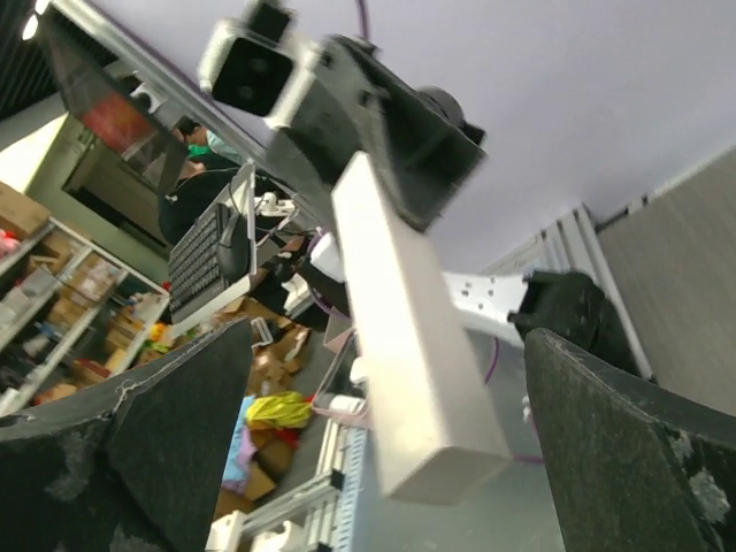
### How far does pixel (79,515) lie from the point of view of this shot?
71 mm

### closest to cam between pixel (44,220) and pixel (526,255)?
pixel (526,255)

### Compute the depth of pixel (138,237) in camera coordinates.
4204 mm

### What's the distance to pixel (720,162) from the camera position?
597 mm

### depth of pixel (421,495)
130 mm

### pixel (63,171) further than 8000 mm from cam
no

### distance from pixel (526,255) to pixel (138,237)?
4035 mm

